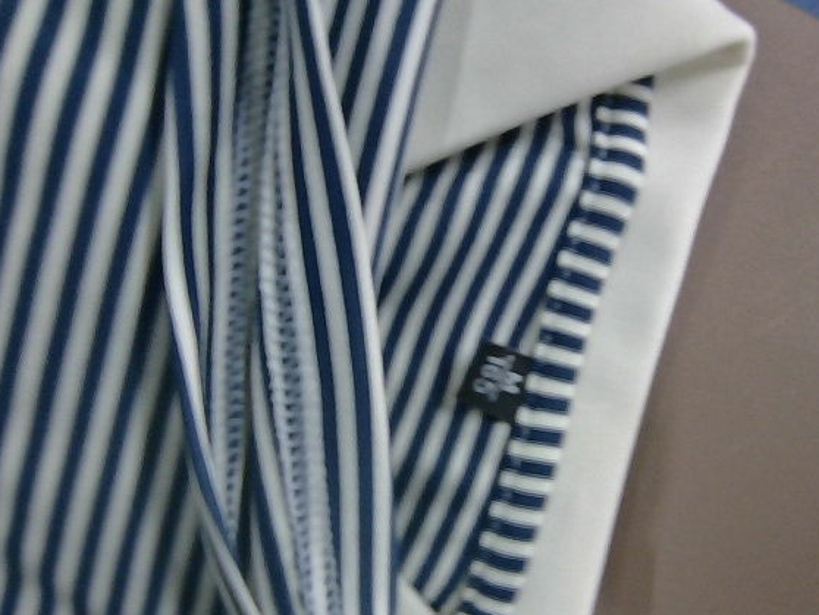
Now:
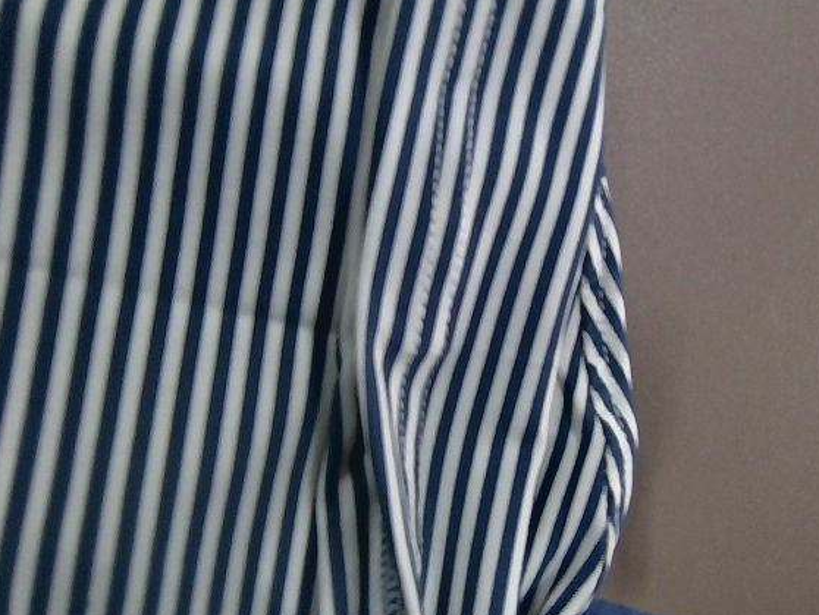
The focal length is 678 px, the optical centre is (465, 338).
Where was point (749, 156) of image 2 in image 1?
out of view
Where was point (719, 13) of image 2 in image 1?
out of view
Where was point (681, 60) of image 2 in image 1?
out of view
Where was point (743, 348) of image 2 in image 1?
out of view
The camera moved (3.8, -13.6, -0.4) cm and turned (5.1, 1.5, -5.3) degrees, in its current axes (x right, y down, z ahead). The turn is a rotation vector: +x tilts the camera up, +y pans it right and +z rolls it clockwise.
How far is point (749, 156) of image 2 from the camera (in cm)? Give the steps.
Match in image 1: out of view, so can't triangulate
Estimated depth ≈ 17.7 cm
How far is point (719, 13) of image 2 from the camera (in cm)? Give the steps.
Match in image 1: out of view, so can't triangulate
Estimated depth ≈ 17.3 cm
